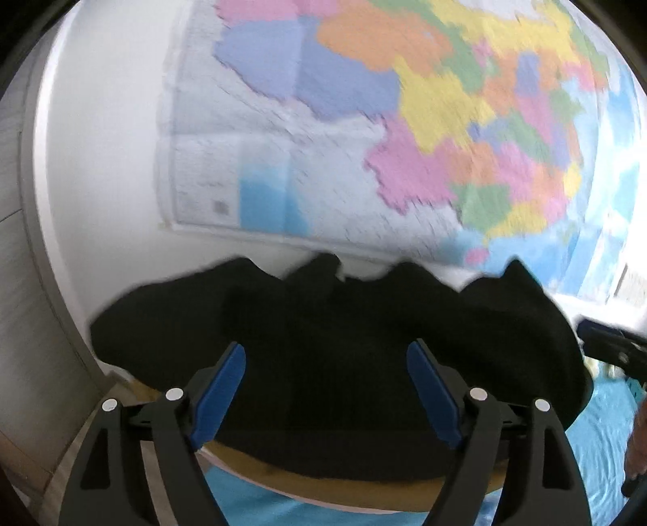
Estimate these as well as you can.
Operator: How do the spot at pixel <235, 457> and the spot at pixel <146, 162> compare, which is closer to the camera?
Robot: the spot at pixel <235, 457>
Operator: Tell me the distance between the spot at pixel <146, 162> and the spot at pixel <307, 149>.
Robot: approximately 28.6 cm
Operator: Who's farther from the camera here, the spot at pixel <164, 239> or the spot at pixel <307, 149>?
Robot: the spot at pixel <164, 239>
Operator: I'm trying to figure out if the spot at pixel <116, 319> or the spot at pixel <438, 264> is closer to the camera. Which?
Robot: the spot at pixel <116, 319>
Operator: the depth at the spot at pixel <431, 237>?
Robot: approximately 31.2 cm
